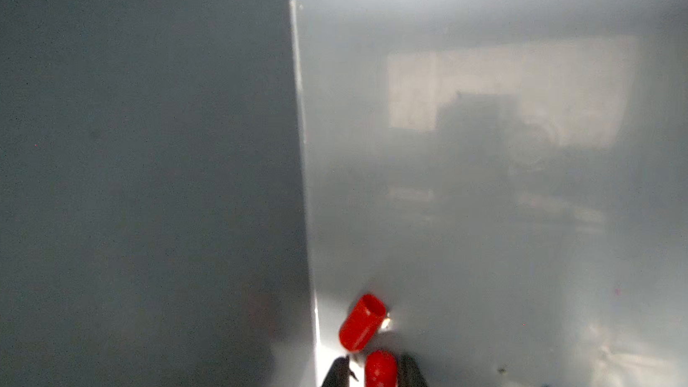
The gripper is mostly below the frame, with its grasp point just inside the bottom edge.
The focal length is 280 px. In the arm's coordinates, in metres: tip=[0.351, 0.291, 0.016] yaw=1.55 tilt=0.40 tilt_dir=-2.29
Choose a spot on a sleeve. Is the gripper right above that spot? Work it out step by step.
Sleeve: pixel (380, 379)
Spot straight below the gripper: (378, 373)
Error right in the picture ~ 0.002 m
Error up in the picture ~ 0.001 m
Picture right, in the arm's axes = (cos(yaw), sin(yaw)) = (cos(1.55), sin(1.55)) = (0.021, 1.000)
Picture up, in the arm's axes = (-sin(yaw), cos(yaw)) = (-1.000, 0.021)
Move = error right * picture right + error up * picture up = 0.002 * (0.021, 1.000) + 0.001 * (-1.000, 0.021) = (-0.001, 0.002) m
Target = tip + move = (0.351, 0.291) + (-0.001, 0.002) = (0.350, 0.293) m
Length of the move = sqrt((-0.001)**2 + 0.002**2) = 0.002 m
Lined up (within 0.02 m)? 0.002 < 0.02, so yes
